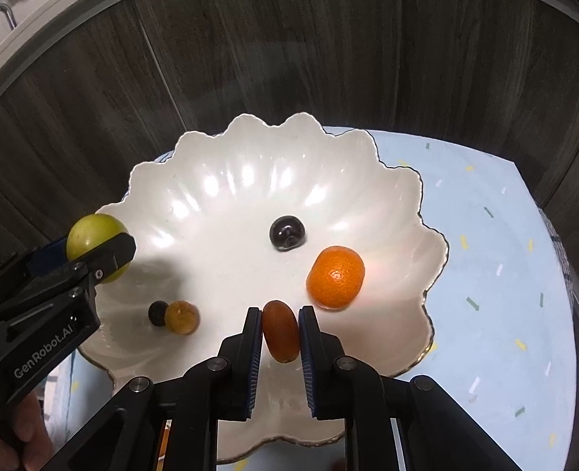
distance the large green round fruit at <94, 235> and the white scalloped bowl at <234, 176>
A rough figure will do. Roughly 161 millimetres in a straight line.
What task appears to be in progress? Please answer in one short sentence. Grippers appear to be picking up or placing fruit-like items at a white bowl.
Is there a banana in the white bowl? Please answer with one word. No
Between the large green round fruit at <94, 235> and the small yellow-brown fruit at <182, 316>, which is nearer the lens? I'd say the large green round fruit.
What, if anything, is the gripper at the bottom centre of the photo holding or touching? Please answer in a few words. A brown, oval, fruit-like object
